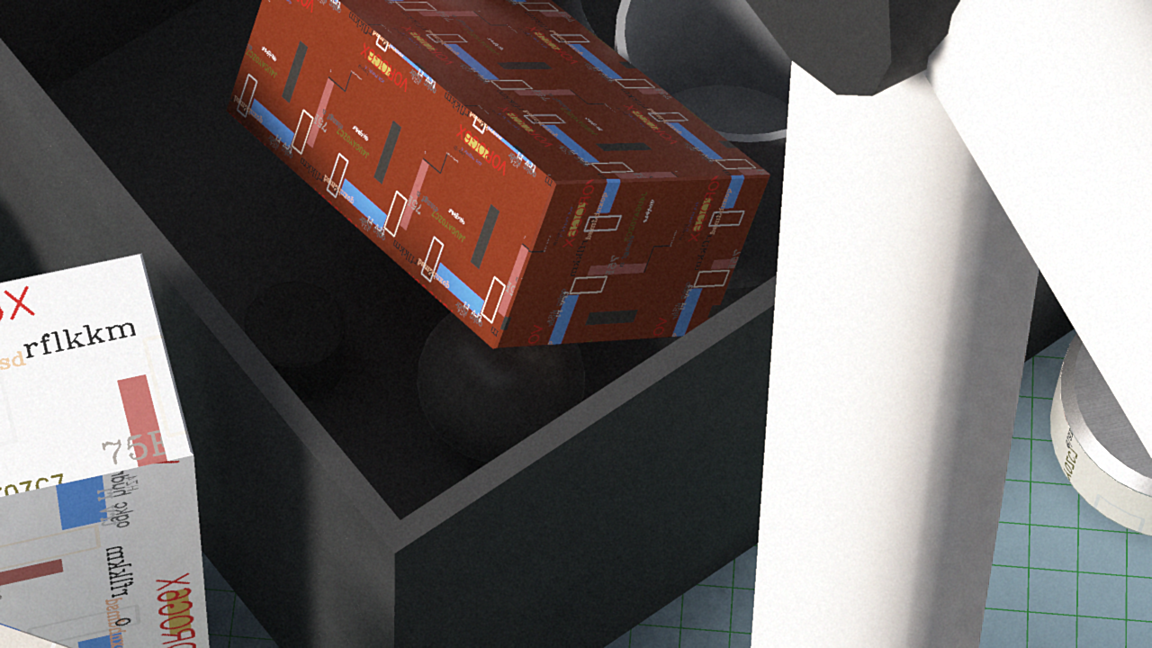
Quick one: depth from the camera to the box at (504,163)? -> 1.35 meters.
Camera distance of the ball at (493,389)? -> 1.43 meters.
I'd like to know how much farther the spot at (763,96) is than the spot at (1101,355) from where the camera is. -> 0.83 meters.
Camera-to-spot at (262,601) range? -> 1.43 meters.
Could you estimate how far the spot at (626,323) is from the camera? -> 1.39 meters.
